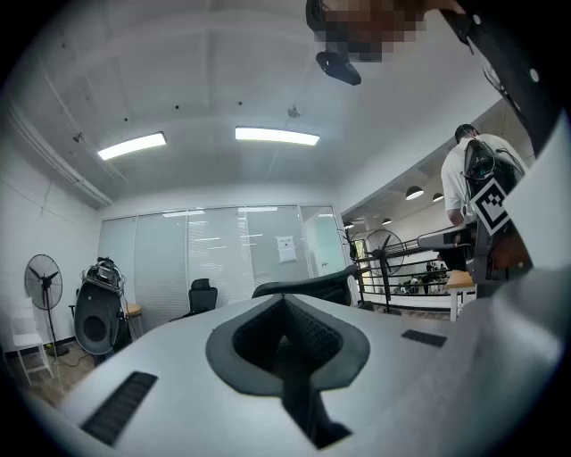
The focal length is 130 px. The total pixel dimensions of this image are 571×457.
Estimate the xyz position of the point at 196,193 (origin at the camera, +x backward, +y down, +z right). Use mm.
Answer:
(-2071, -616, -1546)

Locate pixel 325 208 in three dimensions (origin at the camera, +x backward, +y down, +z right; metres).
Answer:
(-2.895, -0.443, 0.886)

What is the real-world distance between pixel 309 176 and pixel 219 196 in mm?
1962

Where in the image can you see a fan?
(42, 272)

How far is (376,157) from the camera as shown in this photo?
209.9cm

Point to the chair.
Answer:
[312, 286]

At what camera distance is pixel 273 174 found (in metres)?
2.67

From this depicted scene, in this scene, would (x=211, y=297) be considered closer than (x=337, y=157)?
Yes

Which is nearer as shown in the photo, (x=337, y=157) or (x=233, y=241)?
(x=233, y=241)

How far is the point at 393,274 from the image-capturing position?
2.05m

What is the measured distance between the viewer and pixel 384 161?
1939mm

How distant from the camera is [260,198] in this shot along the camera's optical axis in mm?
2418

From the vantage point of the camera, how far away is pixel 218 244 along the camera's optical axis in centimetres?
198.1

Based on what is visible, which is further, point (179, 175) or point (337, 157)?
point (337, 157)

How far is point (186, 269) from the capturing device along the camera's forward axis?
67.67 inches

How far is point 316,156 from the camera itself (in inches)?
100.15

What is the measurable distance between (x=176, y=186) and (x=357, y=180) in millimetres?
3538

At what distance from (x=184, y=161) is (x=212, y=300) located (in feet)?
8.29

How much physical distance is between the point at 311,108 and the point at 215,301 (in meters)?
3.15
